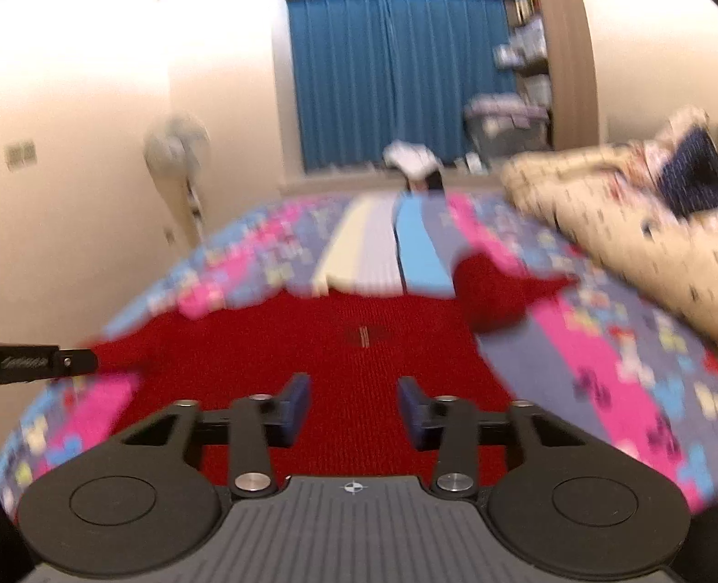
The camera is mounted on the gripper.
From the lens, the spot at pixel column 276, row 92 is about 194.9 cm away.
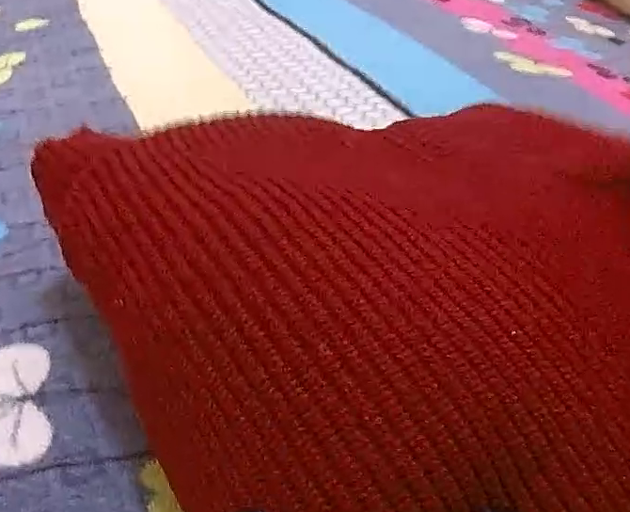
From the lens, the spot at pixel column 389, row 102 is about 53.8 cm away.
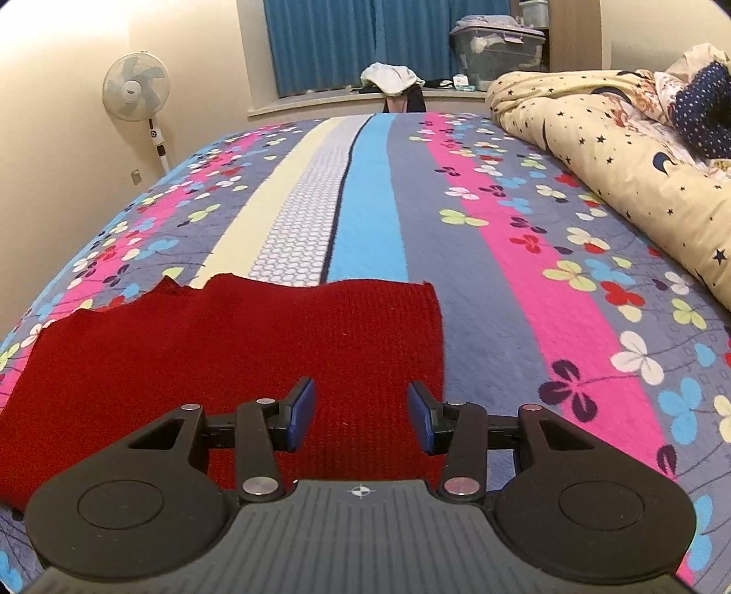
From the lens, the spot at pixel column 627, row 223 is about 51.1 cm away.
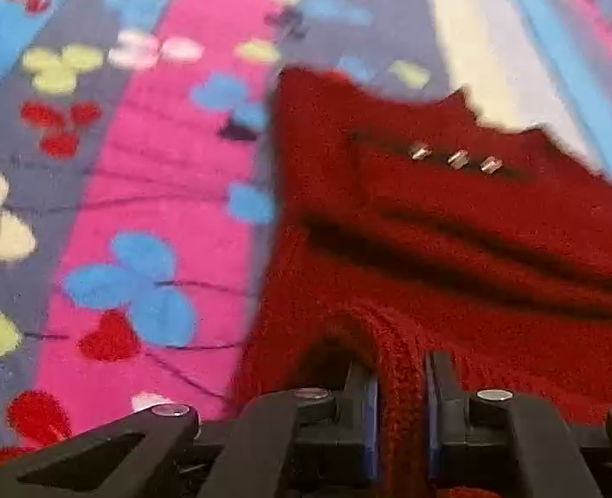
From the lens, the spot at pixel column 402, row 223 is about 42.4 cm away.
